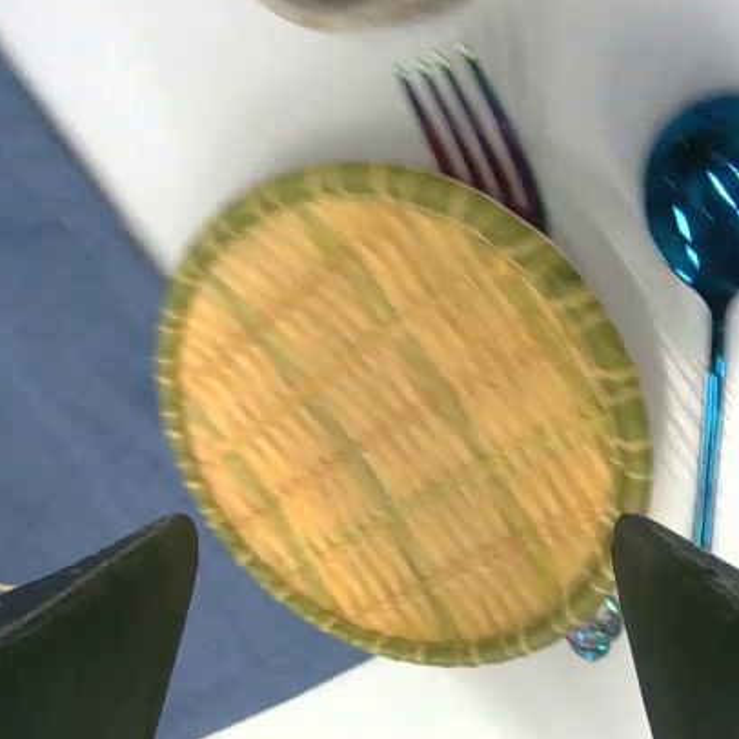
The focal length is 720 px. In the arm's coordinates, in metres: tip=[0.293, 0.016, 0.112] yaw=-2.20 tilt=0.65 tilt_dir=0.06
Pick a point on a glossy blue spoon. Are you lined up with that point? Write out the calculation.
Glossy blue spoon: pixel (730, 166)
Going straight down, the gripper lands at: (518, 404)
Gap right in the picture: about 0.049 m
Gap up in the picture: about 0.069 m
Picture right, in the arm's axes = (cos(yaw), sin(yaw)) = (cos(-2.20), sin(-2.20)) = (-0.589, -0.808)
Picture up, in the arm's axes = (-sin(yaw), cos(yaw)) = (0.808, -0.589)
Move = gap right * picture right + gap up * picture up = 0.049 * (-0.589, -0.808) + 0.069 * (0.808, -0.589) = (0.027, -0.080) m
Target = tip + move = (0.293, 0.016) + (0.027, -0.080) = (0.320, -0.064) m
Distance to move = sqrt(0.027^2 + (-0.080)^2) = 0.084 m
Lined up (within 0.02 m)? 0.084 >= 0.02, so no
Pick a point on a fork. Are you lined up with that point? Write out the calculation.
Fork: pixel (470, 164)
Going straight down, the gripper lands at: (518, 404)
Gap right in the picture: about -0.023 m
Gap up in the picture: about 0.067 m
Picture right, in the arm's axes = (cos(yaw), sin(yaw)) = (cos(-2.20), sin(-2.20)) = (-0.589, -0.808)
Picture up, in the arm's axes = (-sin(yaw), cos(yaw)) = (0.808, -0.589)
Move = gap right * picture right + gap up * picture up = -0.023 * (-0.589, -0.808) + 0.067 * (0.808, -0.589) = (0.068, -0.021) m
Target = tip + move = (0.293, 0.016) + (0.068, -0.021) = (0.361, -0.005) m
Distance to move = sqrt(0.068^2 + (-0.021)^2) = 0.071 m
Lined up (within 0.02 m)? 0.071 >= 0.02, so no
